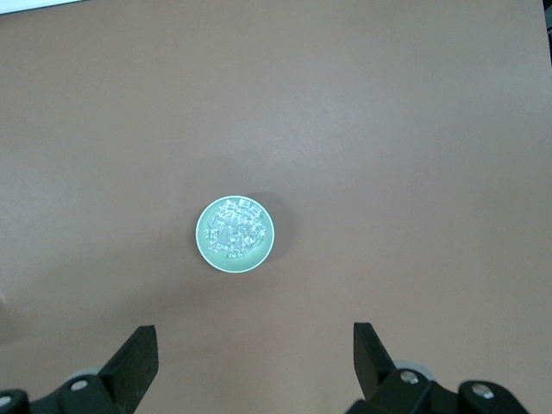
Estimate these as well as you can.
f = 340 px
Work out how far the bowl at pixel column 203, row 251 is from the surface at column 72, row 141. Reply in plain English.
Roughly 31.1 centimetres.

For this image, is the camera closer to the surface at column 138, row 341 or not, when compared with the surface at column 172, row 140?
Yes

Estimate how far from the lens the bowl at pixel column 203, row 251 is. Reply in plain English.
58.8 centimetres or so.

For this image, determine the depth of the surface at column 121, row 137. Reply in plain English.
Its depth is about 60.1 centimetres.

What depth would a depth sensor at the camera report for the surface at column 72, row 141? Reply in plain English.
Its depth is about 59.7 centimetres.

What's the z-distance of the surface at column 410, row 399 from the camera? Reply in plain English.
Somewhere near 9.4 centimetres.

